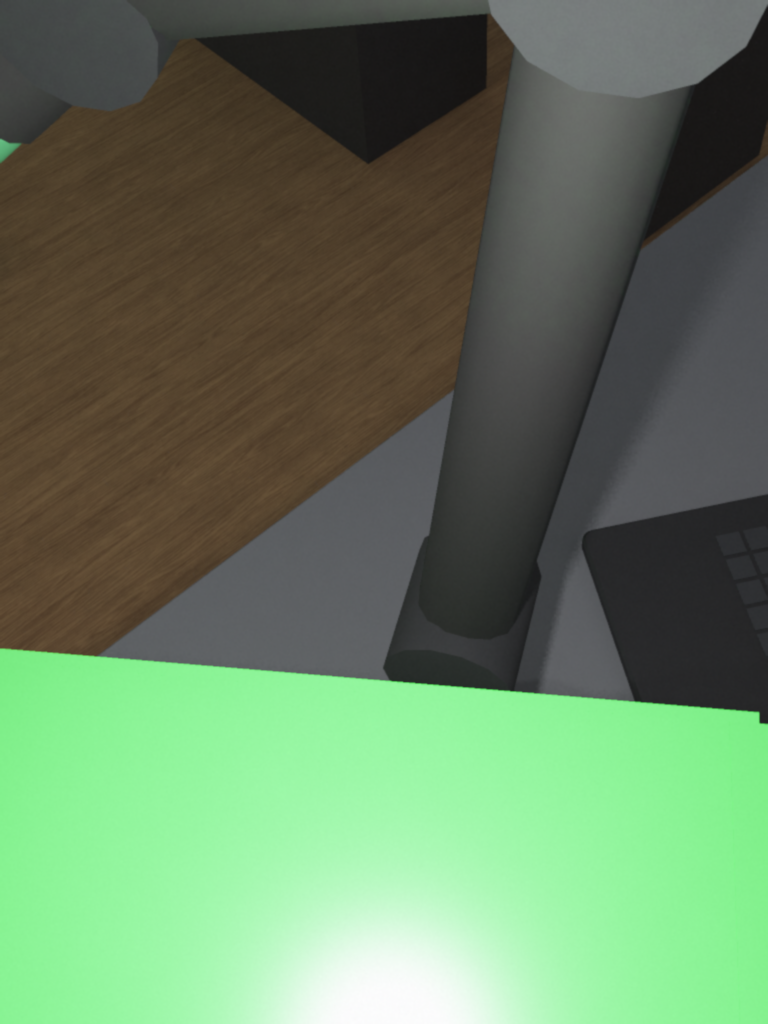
Report the depth value at the point at column 602, row 627. In centimeters, please. Just the number.
80.1
Find the depth of the point at column 391, row 962. In centimeters, please. Just the number.
30.2
What distance is the point at column 635, row 1002 from the camera at (centimeters)? Just the number.
29.3
Could you work out the distance between the point at column 512, row 802 and the point at column 756, row 529 (centimeters)? Just the number.
54.6
Tell me the depth offset from the point at column 561, row 832 to the point at column 598, row 315. In centimeters, please. Just the number.
6.6
I'd like the distance from the camera to the point at column 512, row 802. In centimeters, please. Just the number.
32.2
distance from camera to the point at column 756, row 529 (centimeters)? Just the number.
82.0
How far off is the point at column 635, row 1002 from the point at column 391, row 962 (centimeters)? Just the number.
5.9
